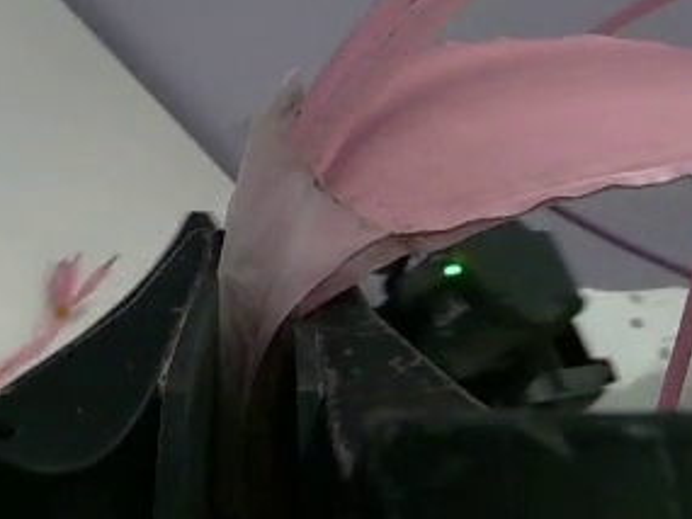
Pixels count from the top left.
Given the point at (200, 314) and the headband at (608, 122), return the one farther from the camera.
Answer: The headband at (608, 122)
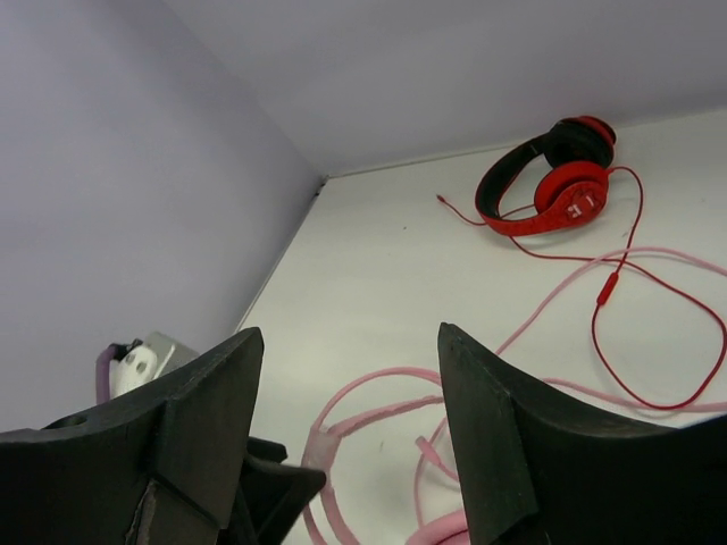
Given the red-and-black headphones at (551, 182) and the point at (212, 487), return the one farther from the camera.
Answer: The red-and-black headphones at (551, 182)
